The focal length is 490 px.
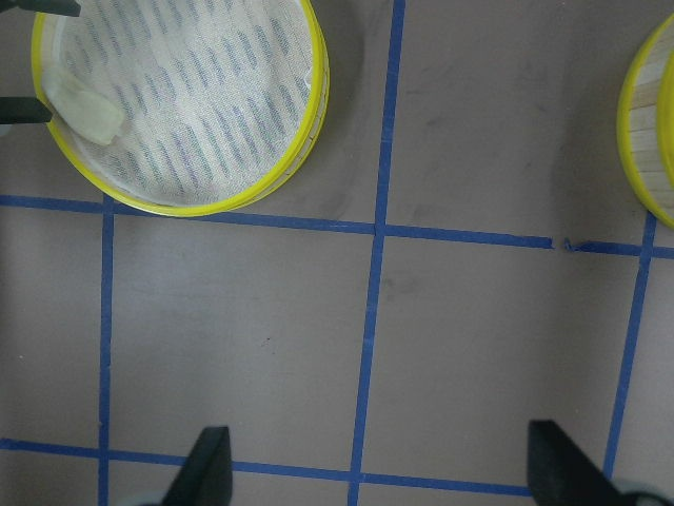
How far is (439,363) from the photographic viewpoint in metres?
0.45

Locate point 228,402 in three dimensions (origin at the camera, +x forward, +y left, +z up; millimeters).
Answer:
(461, 109, -144)

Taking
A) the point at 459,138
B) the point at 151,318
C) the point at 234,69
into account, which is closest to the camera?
the point at 234,69

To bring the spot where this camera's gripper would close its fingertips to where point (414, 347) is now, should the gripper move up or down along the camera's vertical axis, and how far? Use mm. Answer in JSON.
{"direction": "down", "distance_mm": 30}

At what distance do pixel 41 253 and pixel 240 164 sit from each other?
0.21 m

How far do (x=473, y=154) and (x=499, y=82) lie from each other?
63mm

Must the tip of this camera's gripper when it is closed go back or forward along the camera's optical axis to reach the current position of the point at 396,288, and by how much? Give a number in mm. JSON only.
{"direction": "forward", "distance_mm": 282}

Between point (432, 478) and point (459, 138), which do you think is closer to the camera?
point (459, 138)

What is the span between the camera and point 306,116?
360 millimetres

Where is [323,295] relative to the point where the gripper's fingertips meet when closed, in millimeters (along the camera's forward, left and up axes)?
(285, 29, 18)

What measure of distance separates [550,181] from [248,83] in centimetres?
27.1

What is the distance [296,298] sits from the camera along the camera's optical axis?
44.5 centimetres

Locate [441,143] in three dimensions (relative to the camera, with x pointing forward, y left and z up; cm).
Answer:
(42.3, -8.5, 9.2)

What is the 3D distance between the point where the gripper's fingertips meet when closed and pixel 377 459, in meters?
0.34

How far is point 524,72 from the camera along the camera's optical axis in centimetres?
41.3

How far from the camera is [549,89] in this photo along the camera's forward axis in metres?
0.41

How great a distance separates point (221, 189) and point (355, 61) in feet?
0.52

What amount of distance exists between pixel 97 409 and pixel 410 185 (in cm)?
36.3

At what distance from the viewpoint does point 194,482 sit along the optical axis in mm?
113

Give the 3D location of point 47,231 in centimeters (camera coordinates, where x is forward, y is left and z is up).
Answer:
(44.2, 26.9, 1.7)

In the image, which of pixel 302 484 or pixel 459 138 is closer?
pixel 459 138

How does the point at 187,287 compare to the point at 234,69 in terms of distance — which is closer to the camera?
the point at 234,69

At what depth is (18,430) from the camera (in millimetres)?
470

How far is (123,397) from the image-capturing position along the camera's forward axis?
46.3 cm

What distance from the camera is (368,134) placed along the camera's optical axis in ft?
1.39

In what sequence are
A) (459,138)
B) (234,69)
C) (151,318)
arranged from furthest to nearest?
(151,318)
(459,138)
(234,69)

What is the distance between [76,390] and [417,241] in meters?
0.35
